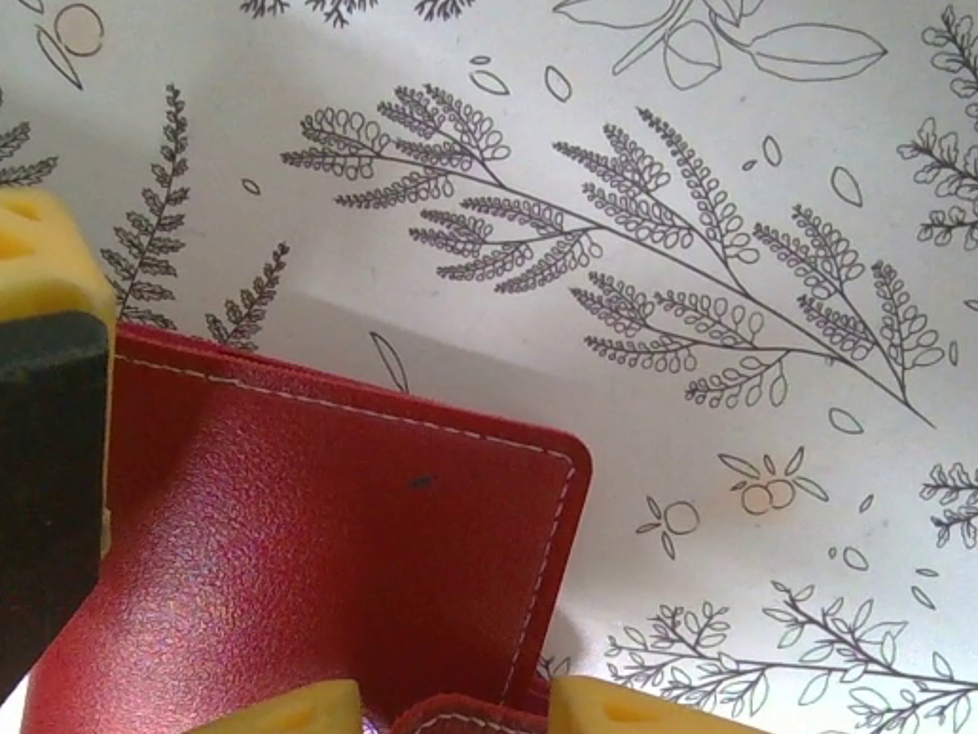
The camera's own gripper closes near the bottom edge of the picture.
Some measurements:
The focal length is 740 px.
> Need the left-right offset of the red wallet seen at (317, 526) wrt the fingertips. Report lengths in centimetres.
left by 1.9 centimetres
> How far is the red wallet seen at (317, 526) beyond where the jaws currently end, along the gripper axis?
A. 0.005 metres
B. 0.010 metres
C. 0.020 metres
C.
